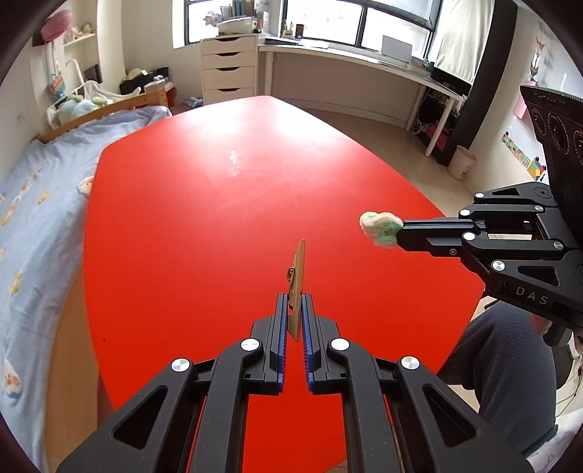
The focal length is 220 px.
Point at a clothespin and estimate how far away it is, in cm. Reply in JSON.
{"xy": [297, 269], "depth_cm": 12.8}
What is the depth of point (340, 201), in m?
0.308
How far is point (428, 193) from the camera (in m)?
1.188
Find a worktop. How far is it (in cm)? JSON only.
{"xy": [190, 226], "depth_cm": 26.0}
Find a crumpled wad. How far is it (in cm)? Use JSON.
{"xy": [381, 227], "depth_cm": 13.6}
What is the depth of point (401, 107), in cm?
160.1
